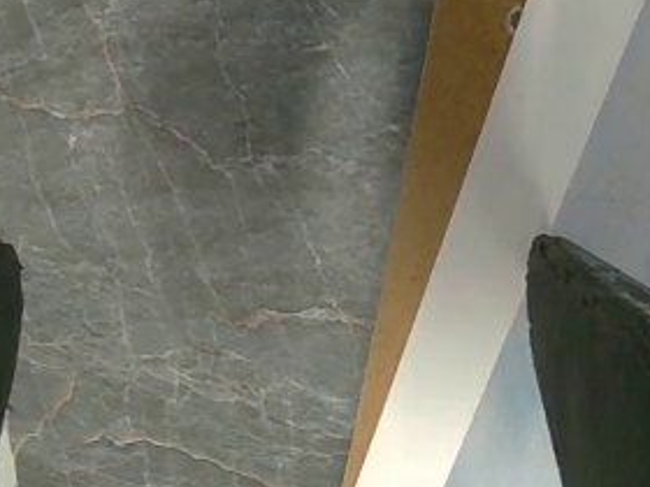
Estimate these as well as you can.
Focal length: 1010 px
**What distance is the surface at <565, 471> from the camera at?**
13.7 cm.

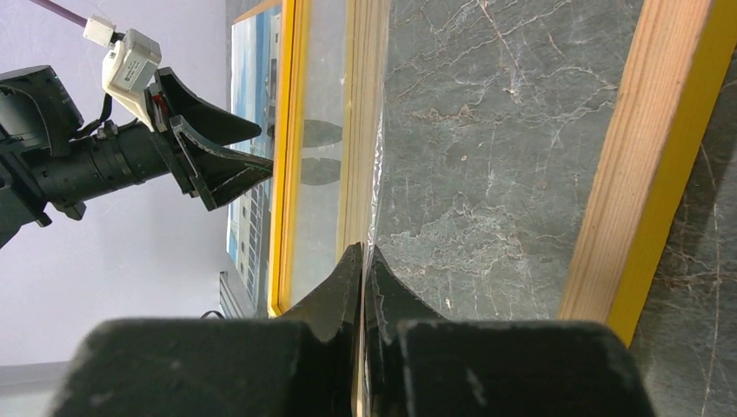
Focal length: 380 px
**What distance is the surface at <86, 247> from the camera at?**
71.0 cm.

